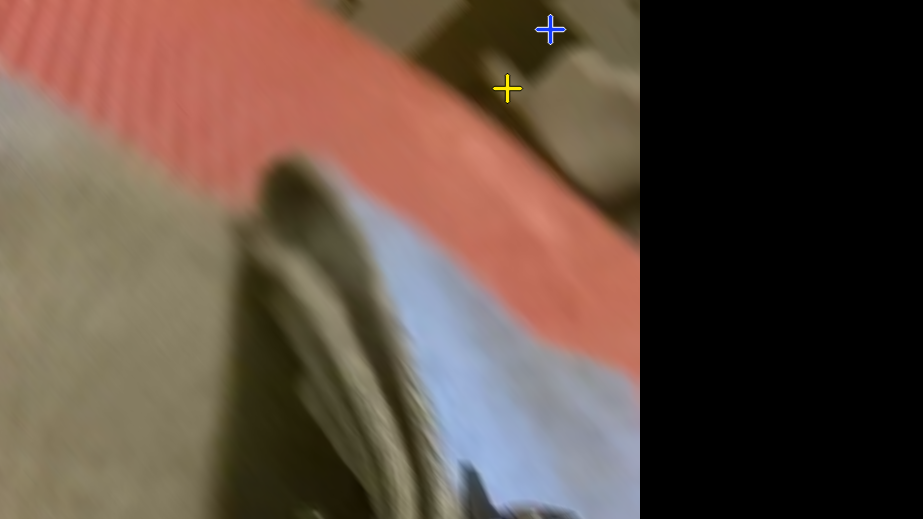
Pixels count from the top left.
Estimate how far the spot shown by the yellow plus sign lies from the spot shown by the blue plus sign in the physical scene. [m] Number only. 0.19
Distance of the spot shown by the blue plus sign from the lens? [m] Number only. 1.49
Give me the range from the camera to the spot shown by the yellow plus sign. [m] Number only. 1.51
